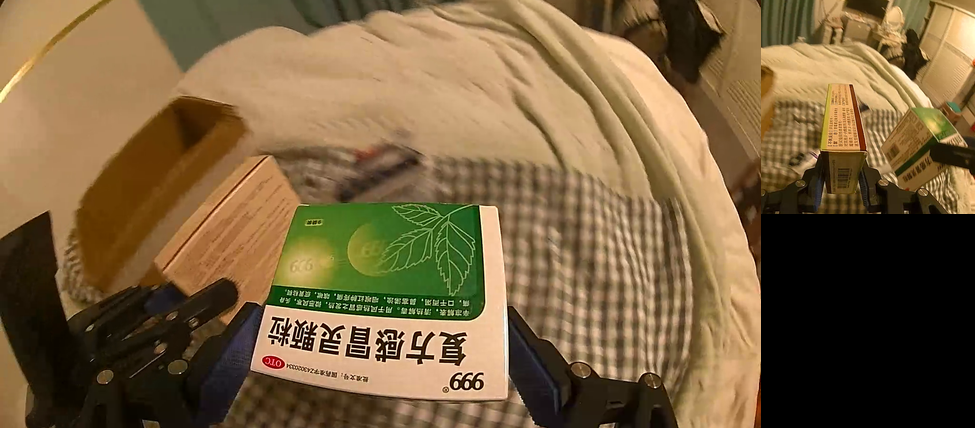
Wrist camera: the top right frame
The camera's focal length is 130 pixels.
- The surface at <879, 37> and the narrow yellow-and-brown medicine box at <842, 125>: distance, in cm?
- Around 233.5 centimetres
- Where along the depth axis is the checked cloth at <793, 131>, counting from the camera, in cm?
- Around 26.0 centimetres
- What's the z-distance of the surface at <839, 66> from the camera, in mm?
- Around 554 millimetres
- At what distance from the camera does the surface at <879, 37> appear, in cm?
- Around 207.7 centimetres
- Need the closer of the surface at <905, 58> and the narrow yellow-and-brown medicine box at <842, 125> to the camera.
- The narrow yellow-and-brown medicine box at <842, 125>
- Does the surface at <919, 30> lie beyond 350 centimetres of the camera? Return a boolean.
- False
